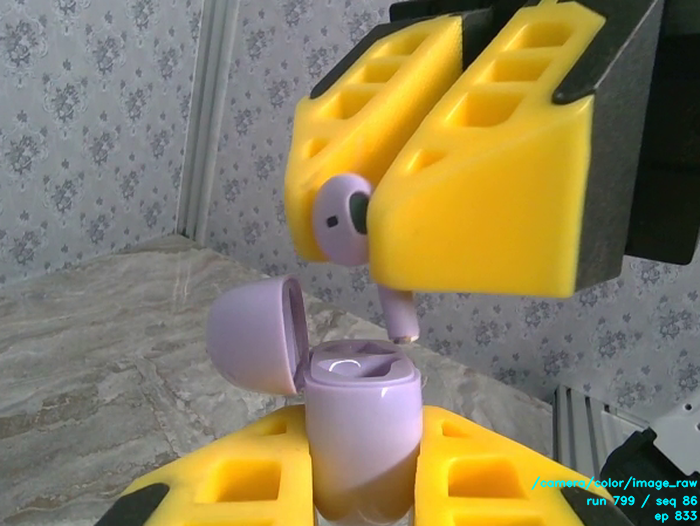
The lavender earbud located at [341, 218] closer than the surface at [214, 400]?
Yes.
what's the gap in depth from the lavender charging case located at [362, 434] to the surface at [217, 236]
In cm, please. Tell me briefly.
Close to 84.4cm.
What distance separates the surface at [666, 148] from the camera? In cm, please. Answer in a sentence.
The depth is 10.8cm.
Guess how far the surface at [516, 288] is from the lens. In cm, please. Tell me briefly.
7.8cm from the camera.
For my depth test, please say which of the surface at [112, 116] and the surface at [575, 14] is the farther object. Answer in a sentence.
I'd go with the surface at [112, 116].
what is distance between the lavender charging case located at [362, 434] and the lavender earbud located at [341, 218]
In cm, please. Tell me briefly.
3.4cm or so.
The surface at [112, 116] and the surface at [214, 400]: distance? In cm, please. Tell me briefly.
About 44.8cm, straight-line.
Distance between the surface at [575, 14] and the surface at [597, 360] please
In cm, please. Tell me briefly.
About 72.8cm, straight-line.
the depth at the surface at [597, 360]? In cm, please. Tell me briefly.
69.8cm or so.
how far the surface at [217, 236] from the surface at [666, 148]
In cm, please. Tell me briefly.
~87.5cm
